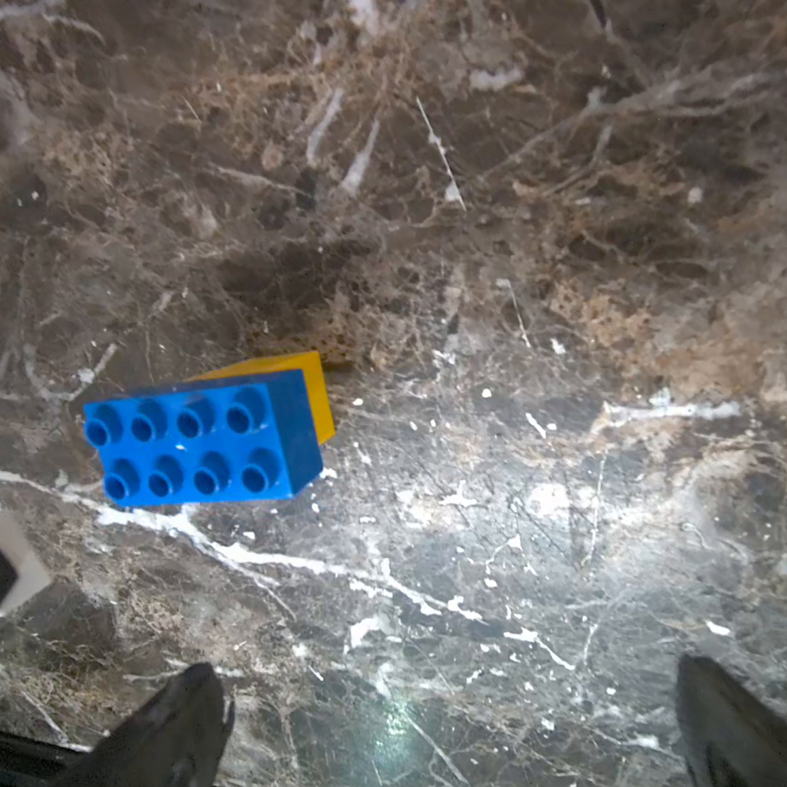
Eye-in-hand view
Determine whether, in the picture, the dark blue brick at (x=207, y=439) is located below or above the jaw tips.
Above
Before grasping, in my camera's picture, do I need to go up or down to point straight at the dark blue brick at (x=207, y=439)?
Up
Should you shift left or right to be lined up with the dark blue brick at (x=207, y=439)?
Left
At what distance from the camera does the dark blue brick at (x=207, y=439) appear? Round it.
13 centimetres
